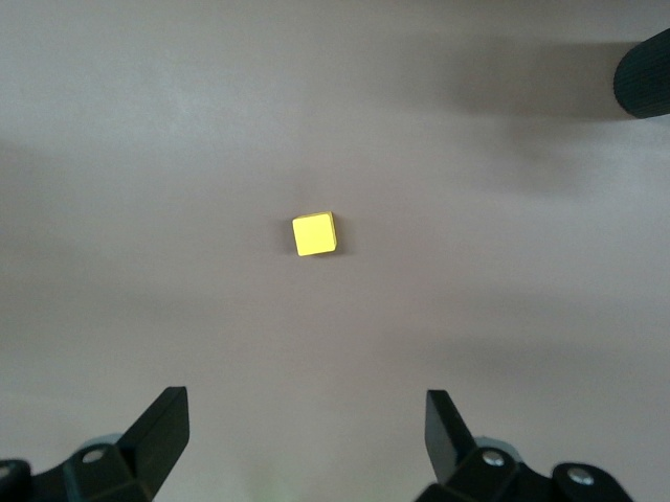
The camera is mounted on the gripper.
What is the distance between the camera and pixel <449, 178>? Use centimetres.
55.7
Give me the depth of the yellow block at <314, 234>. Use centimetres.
53.0
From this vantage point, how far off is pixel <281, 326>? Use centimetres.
60.8
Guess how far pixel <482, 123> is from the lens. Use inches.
21.3
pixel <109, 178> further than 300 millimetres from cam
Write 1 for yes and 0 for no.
1
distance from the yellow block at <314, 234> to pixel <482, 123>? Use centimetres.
27.0
